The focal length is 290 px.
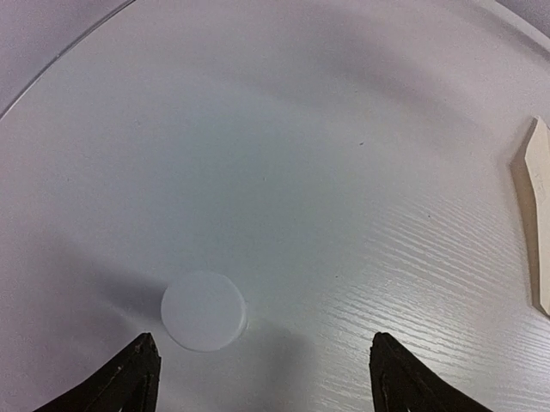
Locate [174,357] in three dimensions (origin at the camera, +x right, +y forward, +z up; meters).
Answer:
(-0.046, 0.127, -0.078)

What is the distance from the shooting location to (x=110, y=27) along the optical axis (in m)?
0.24

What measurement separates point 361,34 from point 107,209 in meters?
0.27

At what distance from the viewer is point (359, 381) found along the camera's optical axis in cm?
12.4

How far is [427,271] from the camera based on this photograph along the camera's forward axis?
0.15 metres

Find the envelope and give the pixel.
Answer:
(540, 222)

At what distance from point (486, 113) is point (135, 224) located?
0.990 feet

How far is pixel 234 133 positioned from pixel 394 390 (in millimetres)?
164

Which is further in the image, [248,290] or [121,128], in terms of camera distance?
[121,128]

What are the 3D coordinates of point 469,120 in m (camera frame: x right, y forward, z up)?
(0.175, 0.205, 0.070)

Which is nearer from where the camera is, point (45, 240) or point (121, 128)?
point (45, 240)

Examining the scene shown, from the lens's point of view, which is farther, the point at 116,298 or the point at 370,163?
the point at 370,163

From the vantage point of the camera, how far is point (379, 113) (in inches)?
7.83

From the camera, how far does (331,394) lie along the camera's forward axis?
12.2 centimetres

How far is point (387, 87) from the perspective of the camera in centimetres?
21.2

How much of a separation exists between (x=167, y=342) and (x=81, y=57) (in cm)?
26.6

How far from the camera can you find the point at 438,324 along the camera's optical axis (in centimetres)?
13.6

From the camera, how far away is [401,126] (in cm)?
19.5
